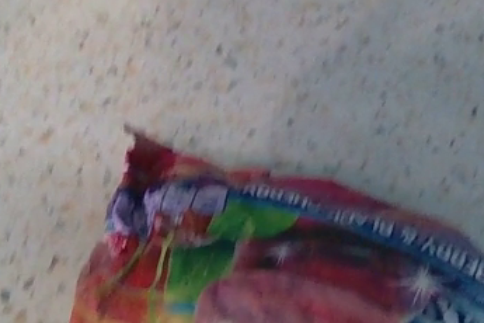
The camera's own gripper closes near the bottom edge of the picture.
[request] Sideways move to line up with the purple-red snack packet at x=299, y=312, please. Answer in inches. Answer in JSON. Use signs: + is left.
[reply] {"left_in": -0.5}
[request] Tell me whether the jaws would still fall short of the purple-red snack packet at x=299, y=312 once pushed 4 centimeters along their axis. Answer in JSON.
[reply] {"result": false}
